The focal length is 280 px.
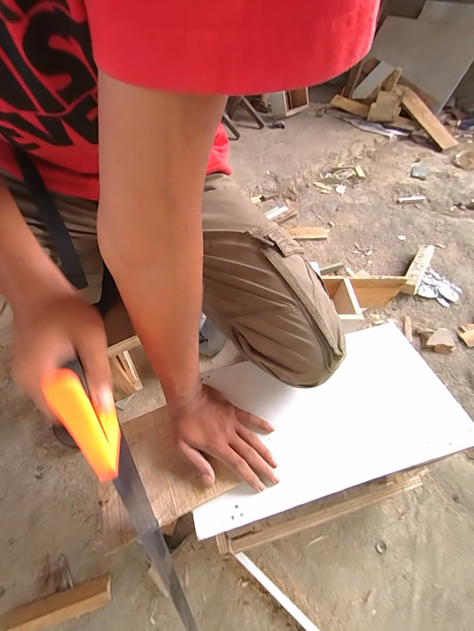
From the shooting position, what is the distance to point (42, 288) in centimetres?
24.9

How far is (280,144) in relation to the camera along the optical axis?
1521 millimetres

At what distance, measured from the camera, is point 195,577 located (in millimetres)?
520

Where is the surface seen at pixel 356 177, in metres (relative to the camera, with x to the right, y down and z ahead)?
(0.567, -0.656, 1.348)

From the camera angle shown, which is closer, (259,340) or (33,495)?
(259,340)

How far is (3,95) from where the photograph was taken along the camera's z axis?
0.179 m

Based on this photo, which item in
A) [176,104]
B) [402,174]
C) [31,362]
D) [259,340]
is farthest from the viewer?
[402,174]

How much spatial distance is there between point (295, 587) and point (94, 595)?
1.170ft

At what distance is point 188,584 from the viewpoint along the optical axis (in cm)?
51.4

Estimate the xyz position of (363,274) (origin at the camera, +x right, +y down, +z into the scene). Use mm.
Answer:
(438, -144, 987)

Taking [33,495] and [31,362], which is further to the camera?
[33,495]

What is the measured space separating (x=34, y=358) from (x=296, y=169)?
1.455 m

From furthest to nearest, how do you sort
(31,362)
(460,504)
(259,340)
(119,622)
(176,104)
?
(460,504), (119,622), (259,340), (31,362), (176,104)

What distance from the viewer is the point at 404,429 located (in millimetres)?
436

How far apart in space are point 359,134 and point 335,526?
71.94 inches

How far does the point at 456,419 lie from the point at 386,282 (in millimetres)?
415

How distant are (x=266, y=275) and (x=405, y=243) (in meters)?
0.986

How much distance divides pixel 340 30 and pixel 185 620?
0.758 meters

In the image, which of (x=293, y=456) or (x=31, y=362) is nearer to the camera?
(x=31, y=362)

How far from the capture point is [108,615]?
49.2cm

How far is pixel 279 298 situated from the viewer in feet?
1.245

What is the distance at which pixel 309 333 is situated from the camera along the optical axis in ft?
1.224

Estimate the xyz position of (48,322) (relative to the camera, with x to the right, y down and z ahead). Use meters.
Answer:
(-0.154, 0.006, 0.232)
